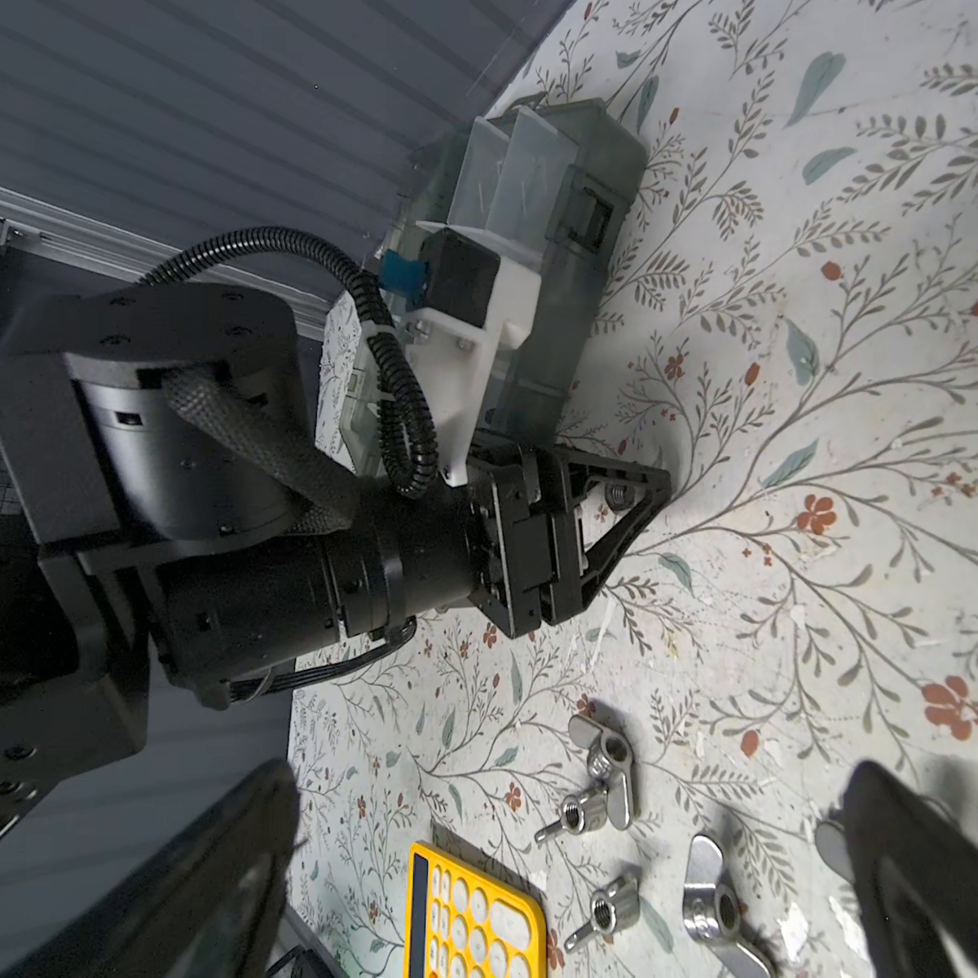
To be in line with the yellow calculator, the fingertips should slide 5.4 centimetres to the left.
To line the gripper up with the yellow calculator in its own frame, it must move 29.0 centimetres down.
